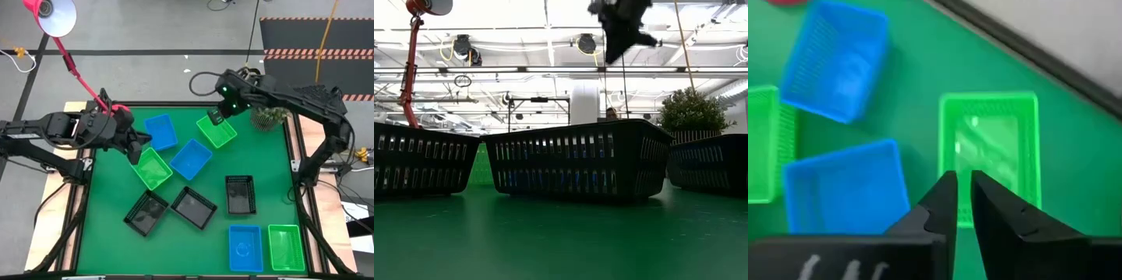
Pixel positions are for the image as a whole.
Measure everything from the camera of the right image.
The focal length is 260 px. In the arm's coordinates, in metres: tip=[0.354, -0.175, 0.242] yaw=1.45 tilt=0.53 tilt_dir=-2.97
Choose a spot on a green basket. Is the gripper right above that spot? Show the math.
Green basket: at (989, 142)
Going straight down, the gripper lands at: (977, 177)
Offset right in the picture ~ 0.018 m
Offset up in the picture ~ 0.046 m
Picture right, in the arm's axes = (cos(yaw), sin(yaw)) = (cos(1.45), sin(1.45)) = (0.121, 0.993)
Picture up, in the arm's axes = (-sin(yaw), cos(yaw)) = (-0.993, 0.121)
Move = offset right * picture right + offset up * picture up = 0.018 * (0.121, 0.993) + 0.046 * (-0.993, 0.121) = (-0.043, 0.023) m
New position = tip + move = (0.354, -0.175) + (-0.043, 0.023) = (0.311, -0.152) m
Distance to move = sqrt((-0.043)**2 + 0.023**2) = 0.049 m
Lined up (within 0.02 m)? 0.049 >= 0.02, so no
